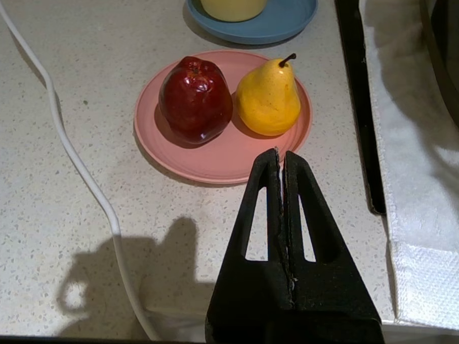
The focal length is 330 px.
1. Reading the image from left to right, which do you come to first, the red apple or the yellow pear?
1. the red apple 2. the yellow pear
1. the red apple
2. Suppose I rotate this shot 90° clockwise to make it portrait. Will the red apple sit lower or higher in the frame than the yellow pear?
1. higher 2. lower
1. higher
